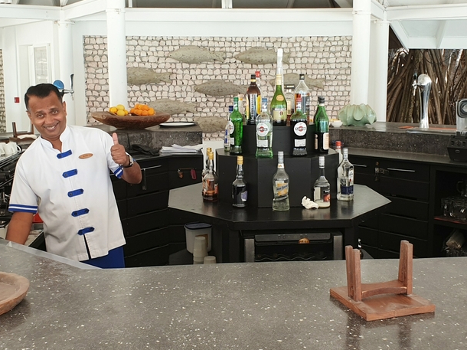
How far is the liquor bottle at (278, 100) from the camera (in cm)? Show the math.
Endpoints: (277, 74), (279, 125)
Physical size ~ 32.0 cm
Size in the image = sqrt((279 - 277)**2 + (125 - 74)**2) = 51 px
Focal length ~ 600 px
Distance = focal length * physical size / size in the image = 600 * 32.0 / 51 = 376.5 cm
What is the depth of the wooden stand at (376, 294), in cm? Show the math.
Endpoints: (336, 299), (428, 300)
Physical size ~ 25.8 cm
Size in the image = sqrt((428 - 336)**2 + (300 - 299)**2) = 92 px
Distance = focal length * physical size / size in the image = 600 * 25.8 / 92 = 168.3 cm
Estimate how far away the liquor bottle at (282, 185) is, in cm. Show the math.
Endpoints: (280, 151), (280, 211)
Physical size ~ 35.6 cm
Size in the image = 211 - 151 = 60 px
Distance = focal length * physical size / size in the image = 600 * 35.6 / 60 = 356.0 cm
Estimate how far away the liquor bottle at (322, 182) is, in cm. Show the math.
Endpoints: (322, 155), (322, 208)
Physical size ~ 32.2 cm
Size in the image = 208 - 155 = 53 px
Distance = focal length * physical size / size in the image = 600 * 32.2 / 53 = 364.5 cm
